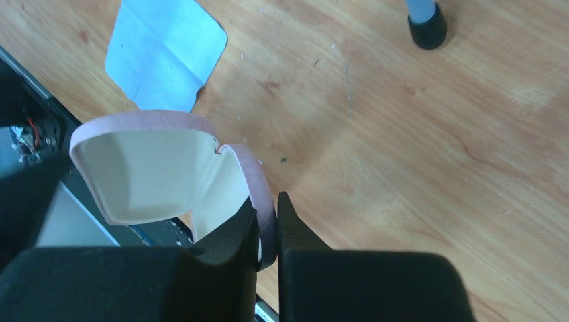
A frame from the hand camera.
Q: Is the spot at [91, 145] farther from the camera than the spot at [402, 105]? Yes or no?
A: no
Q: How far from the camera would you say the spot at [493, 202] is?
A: 0.192 metres
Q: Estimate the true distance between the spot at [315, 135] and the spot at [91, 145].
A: 0.161 metres
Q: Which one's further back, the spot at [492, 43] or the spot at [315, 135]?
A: the spot at [315, 135]
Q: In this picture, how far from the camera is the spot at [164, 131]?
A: 0.131 metres
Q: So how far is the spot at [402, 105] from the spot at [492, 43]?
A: 0.061 metres
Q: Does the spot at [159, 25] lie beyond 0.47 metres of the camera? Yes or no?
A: no
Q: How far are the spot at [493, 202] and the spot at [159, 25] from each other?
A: 0.324 metres
